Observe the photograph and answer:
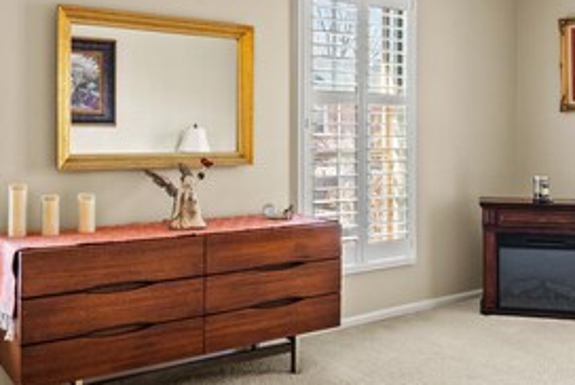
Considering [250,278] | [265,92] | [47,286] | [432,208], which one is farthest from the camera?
[432,208]

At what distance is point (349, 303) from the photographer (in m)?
4.70

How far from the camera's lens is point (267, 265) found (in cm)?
363

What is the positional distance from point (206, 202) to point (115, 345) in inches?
43.2

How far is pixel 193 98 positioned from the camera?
12.8 feet

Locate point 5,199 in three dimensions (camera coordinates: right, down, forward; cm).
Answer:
(-130, 3, 334)

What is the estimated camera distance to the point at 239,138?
4065 millimetres

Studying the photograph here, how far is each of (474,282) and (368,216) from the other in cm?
127

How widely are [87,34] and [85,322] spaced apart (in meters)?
1.39

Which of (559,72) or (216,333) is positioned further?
(559,72)

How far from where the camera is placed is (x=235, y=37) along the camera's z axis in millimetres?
4016

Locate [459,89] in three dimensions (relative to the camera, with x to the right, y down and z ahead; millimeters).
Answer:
(1267, -759, 5224)

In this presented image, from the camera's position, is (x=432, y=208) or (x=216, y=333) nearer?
(x=216, y=333)

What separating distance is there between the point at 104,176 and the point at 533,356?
2.54 m

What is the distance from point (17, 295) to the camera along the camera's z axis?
2931 millimetres

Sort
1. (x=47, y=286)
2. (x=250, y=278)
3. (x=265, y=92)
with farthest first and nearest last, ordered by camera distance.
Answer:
1. (x=265, y=92)
2. (x=250, y=278)
3. (x=47, y=286)

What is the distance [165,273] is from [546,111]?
3.45m

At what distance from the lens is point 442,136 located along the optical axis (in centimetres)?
513

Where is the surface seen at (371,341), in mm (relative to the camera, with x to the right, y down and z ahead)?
(502, 886, 4360)

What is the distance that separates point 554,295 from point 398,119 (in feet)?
5.24

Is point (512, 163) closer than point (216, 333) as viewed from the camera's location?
No

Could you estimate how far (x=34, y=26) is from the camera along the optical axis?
3378 mm

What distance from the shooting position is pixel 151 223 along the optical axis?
3755 mm
